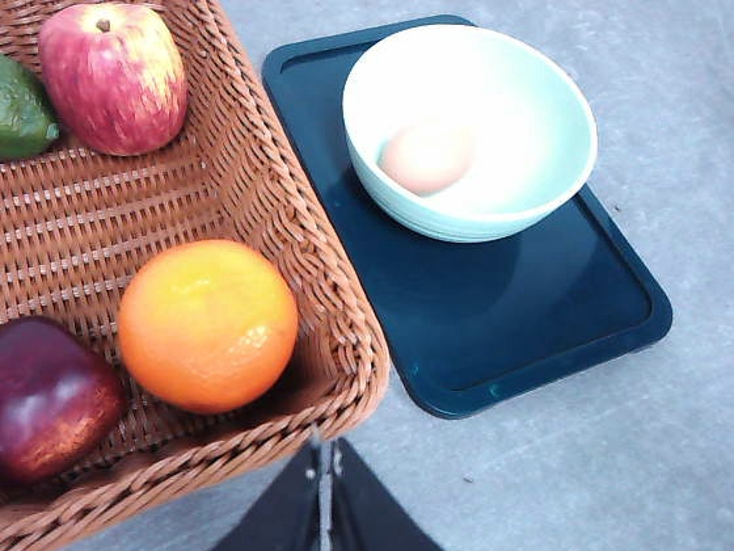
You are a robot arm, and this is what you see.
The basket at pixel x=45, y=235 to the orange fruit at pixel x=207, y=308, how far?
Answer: 130 millimeters
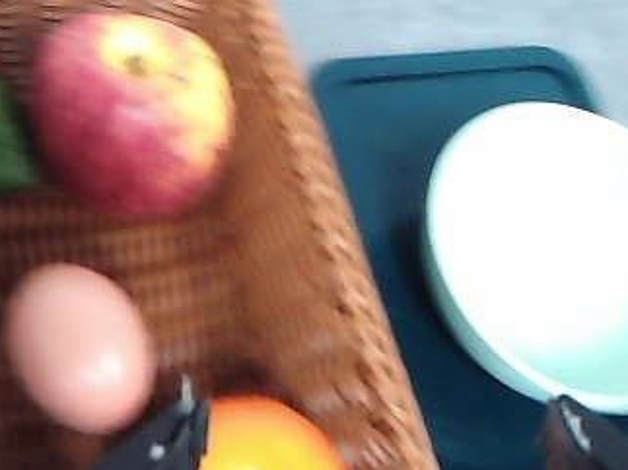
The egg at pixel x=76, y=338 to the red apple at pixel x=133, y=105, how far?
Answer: 81 millimeters
